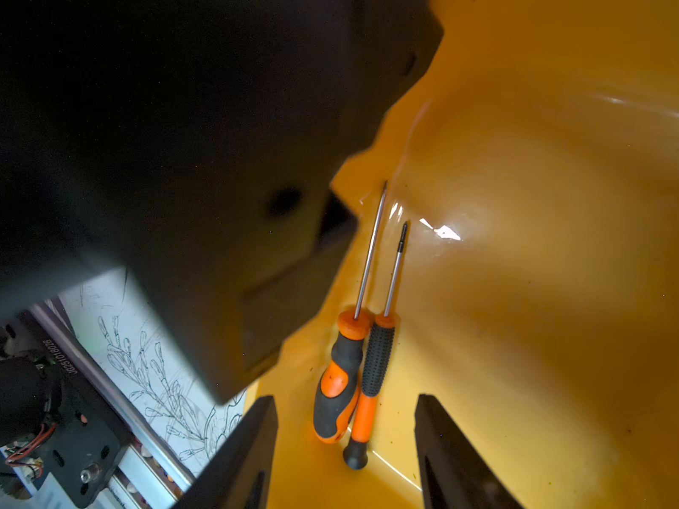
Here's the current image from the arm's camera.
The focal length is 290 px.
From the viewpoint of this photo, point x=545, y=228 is 5 in away.
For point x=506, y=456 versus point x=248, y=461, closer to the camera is point x=248, y=461.
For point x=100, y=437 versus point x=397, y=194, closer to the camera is point x=397, y=194.
